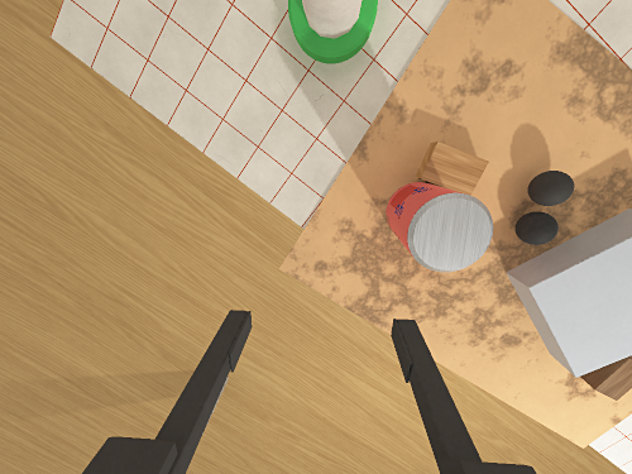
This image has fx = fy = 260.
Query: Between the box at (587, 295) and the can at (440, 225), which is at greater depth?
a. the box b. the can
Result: a
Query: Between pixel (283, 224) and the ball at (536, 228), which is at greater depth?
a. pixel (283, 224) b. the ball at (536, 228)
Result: a
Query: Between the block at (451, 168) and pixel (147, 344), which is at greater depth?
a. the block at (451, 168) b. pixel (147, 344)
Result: b
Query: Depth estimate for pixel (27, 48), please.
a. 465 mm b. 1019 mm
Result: b
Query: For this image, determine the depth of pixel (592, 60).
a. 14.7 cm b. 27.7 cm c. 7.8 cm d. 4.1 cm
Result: b
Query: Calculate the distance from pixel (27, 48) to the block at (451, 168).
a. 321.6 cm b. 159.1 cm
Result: b
